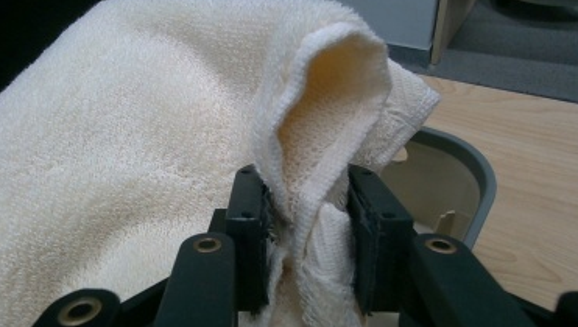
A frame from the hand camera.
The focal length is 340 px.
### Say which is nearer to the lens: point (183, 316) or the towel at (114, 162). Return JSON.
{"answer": "point (183, 316)"}

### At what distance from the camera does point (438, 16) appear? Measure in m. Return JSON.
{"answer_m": 1.238}

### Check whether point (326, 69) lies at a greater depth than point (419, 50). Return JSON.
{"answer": false}

